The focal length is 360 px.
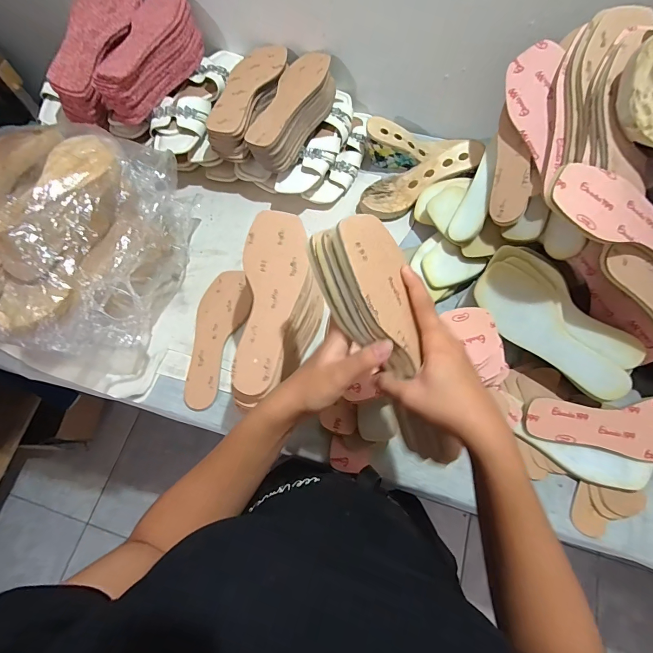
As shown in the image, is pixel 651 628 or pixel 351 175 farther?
pixel 651 628

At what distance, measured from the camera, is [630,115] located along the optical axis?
0.396 m

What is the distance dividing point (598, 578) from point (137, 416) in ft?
5.238

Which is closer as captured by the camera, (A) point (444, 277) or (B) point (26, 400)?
(A) point (444, 277)

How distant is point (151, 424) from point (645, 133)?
4.885 ft

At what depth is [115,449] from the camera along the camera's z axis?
1.284 m

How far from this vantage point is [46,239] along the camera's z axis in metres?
0.441

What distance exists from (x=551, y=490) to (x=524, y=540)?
1.039ft

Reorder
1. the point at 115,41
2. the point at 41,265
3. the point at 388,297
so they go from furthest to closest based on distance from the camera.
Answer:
the point at 115,41 > the point at 41,265 > the point at 388,297

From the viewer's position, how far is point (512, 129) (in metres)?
0.526

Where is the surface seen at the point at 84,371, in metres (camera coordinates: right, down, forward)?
(-0.400, 0.074, 0.588)

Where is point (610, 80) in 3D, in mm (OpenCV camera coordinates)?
(332, -287, 415)

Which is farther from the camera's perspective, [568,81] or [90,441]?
[90,441]

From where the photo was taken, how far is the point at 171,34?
61.0 cm

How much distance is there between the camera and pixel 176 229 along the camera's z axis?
1.982 ft

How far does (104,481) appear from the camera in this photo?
1.271 metres

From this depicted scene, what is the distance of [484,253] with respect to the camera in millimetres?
579

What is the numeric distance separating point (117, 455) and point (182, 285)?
977mm

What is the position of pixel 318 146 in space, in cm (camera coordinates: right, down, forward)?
(-1.5, -33.5, 65.9)

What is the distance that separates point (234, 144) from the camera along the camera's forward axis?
0.611 metres

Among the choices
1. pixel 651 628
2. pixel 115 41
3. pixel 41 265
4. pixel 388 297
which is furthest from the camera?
pixel 651 628

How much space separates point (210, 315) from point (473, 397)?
1.486 feet

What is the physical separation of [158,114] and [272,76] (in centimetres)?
21.8
